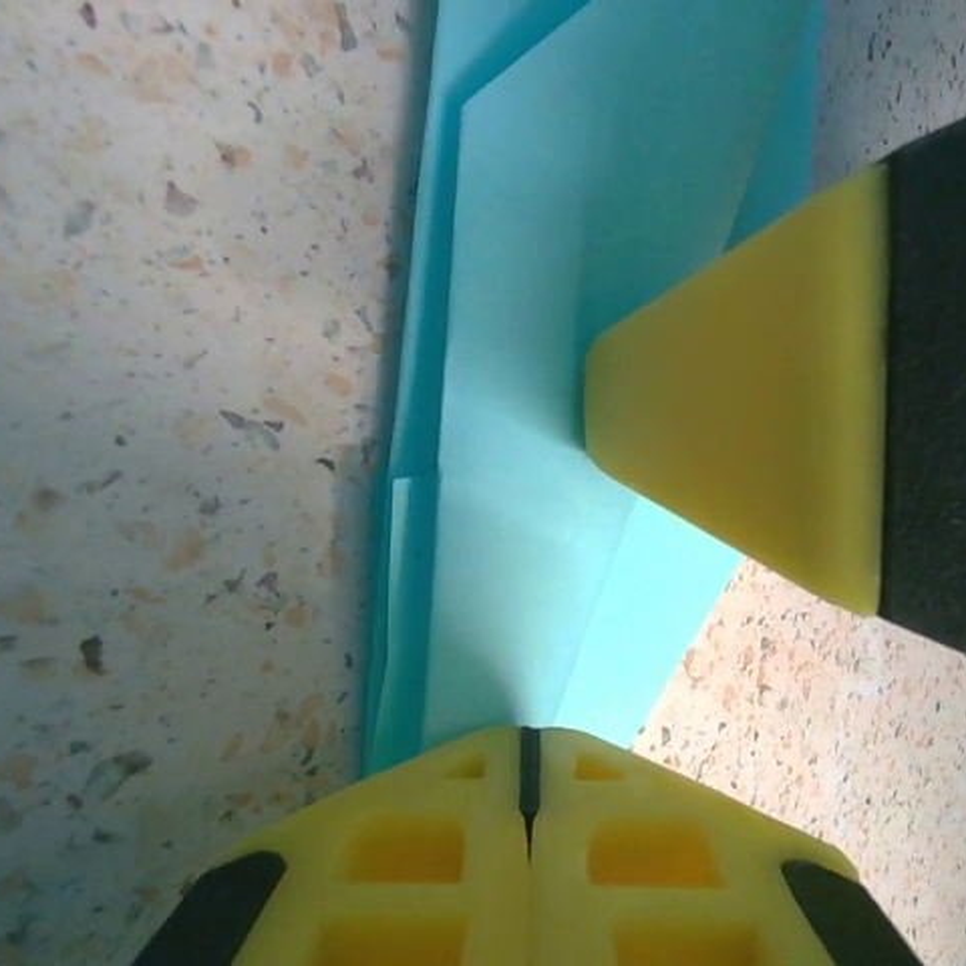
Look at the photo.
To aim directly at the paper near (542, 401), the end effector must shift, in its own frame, up.
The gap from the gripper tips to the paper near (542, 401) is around 4 cm.
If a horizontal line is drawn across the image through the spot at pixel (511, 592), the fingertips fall below it.
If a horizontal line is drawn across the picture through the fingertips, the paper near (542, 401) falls above it.
